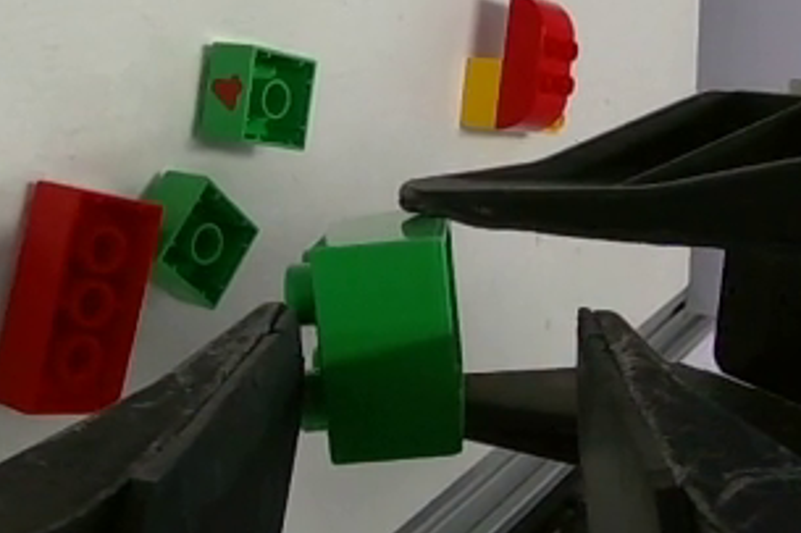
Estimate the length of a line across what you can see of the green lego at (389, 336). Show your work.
Actual size: about 2.0 cm
Edges: (318, 344), (459, 330)
Apparent size = sqrt((459 - 318)^2 + (344 - 330)^2) = 142 px
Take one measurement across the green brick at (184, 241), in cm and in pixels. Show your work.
Actual size: about 3.5 cm
Edges: (160, 284), (217, 187)
Apparent size = sqrt((217 - 160)^2 + (284 - 187)^2) = 113 px
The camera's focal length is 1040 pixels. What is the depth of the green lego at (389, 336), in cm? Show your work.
Depth = focal length * actual size / apparent size = 1040 * 2.0 / 142 = 14.6 cm
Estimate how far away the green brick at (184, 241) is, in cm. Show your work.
Depth = focal length * actual size / apparent size = 1040 * 3.5 / 113 = 32.2 cm
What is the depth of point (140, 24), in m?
0.321
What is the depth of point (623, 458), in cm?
10.0
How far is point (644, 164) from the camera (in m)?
0.203
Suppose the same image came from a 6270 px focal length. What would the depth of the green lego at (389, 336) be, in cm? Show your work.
Depth = focal length * actual size / apparent size = 6270 * 2.0 / 142 = 88.3 cm
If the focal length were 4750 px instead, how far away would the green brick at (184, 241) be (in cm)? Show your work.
Depth = focal length * actual size / apparent size = 4750 * 3.5 / 113 = 147.1 cm
